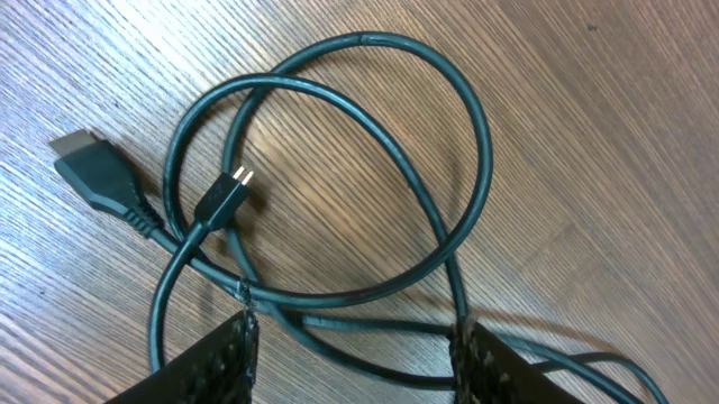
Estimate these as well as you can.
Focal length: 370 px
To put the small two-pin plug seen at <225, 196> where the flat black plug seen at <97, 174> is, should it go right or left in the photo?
left
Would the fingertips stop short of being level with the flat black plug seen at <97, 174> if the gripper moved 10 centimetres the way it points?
no
